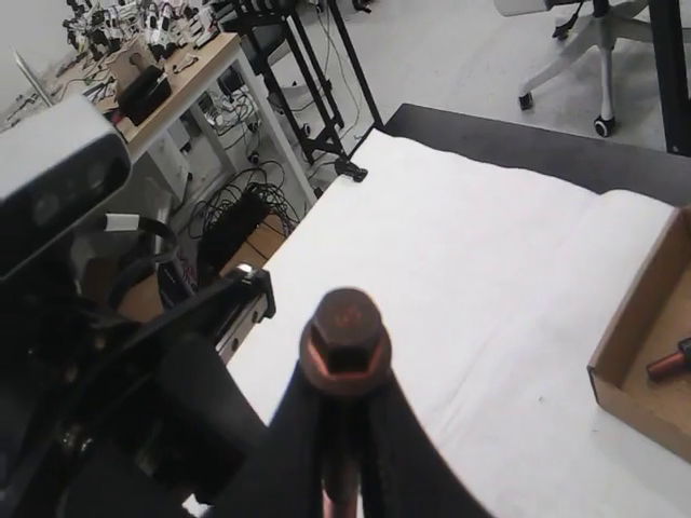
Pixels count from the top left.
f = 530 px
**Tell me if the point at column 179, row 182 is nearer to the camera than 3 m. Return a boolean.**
True

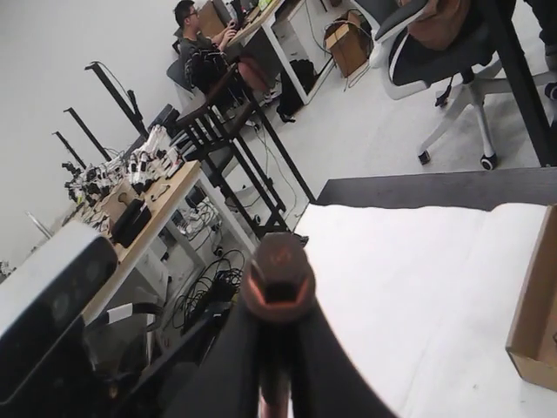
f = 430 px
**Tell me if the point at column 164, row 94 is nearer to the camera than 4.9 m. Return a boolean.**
True

